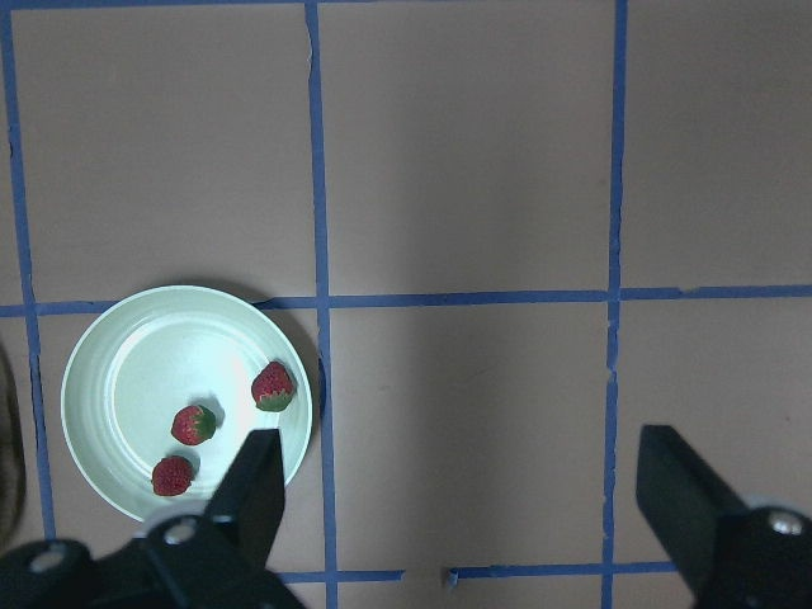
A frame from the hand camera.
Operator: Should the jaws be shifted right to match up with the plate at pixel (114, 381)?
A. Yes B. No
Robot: B
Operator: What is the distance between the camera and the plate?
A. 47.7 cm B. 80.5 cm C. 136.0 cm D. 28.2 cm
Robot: A
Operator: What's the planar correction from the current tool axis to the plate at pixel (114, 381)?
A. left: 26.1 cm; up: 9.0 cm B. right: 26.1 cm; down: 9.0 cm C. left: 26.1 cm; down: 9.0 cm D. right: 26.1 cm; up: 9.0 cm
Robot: C
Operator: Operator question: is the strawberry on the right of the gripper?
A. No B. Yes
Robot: A
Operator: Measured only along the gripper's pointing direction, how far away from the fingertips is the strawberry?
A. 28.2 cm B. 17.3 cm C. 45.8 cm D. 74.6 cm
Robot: A
